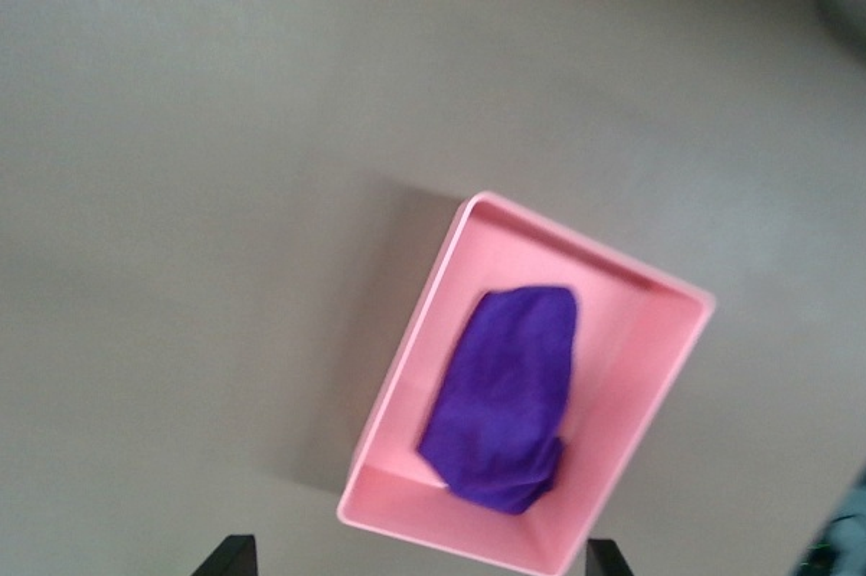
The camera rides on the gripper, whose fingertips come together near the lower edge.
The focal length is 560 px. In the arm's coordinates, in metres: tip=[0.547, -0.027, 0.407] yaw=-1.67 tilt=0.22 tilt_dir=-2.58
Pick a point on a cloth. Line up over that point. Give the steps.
Cloth: at (492, 442)
Going straight down, the gripper lands at: (391, 290)
Error right in the picture ≈ 0.099 m
Error up in the picture ≈ -0.165 m
Picture right, in the arm's axes = (cos(yaw), sin(yaw)) = (cos(-1.67), sin(-1.67)) = (-0.099, -0.995)
Picture up, in the arm's axes = (-sin(yaw), cos(yaw)) = (0.995, -0.099)
Move = error right * picture right + error up * picture up = 0.099 * (-0.099, -0.995) + (-0.165) * (0.995, -0.099) = (-0.174, -0.082) m
Target = tip + move = (0.547, -0.027) + (-0.174, -0.082) = (0.373, -0.109) m
Length of the move = sqrt((-0.174)^2 + (-0.082)^2) = 0.192 m
Already lined up (within 0.02 m)? 0.192 >= 0.02, so no
